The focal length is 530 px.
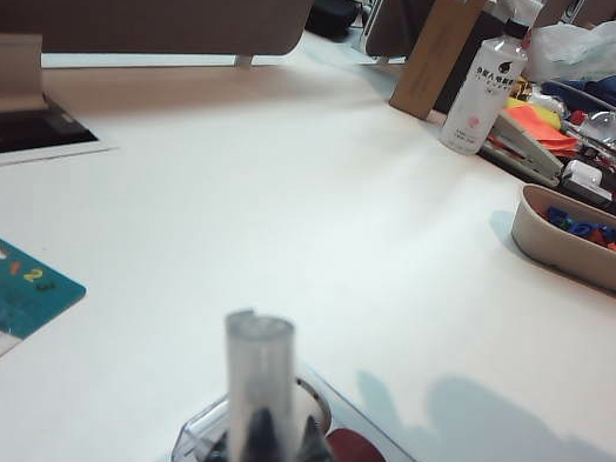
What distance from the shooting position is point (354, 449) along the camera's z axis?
252 millimetres

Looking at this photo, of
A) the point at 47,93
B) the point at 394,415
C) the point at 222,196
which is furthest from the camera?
the point at 47,93

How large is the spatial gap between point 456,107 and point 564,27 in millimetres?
937

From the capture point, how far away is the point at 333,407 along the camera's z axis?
0.273 metres

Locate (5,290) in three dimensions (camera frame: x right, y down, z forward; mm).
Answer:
(-171, 34, 309)

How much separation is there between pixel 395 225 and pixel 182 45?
1.130 ft

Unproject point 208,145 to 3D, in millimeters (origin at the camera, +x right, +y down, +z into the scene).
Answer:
(-99, -86, 537)

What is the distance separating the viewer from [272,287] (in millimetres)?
390

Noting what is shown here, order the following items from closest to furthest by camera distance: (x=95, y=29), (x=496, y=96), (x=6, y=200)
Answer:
(x=6, y=200) < (x=95, y=29) < (x=496, y=96)

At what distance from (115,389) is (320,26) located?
3.126ft

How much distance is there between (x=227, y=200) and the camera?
46.6 cm

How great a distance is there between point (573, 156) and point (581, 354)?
1.870 feet

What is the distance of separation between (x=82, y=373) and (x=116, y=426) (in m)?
0.036

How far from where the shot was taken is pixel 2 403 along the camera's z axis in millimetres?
257

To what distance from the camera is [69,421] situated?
261 mm

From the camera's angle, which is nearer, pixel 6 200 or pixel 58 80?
pixel 6 200

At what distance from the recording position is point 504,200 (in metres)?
0.691

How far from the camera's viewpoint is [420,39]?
806 millimetres

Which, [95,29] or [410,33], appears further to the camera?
[410,33]

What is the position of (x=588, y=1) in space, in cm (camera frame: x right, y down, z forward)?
(106.0, -86.8, 198.4)

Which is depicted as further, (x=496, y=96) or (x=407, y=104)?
(x=407, y=104)

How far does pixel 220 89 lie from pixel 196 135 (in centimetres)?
14.3

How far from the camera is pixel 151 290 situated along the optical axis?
0.348m
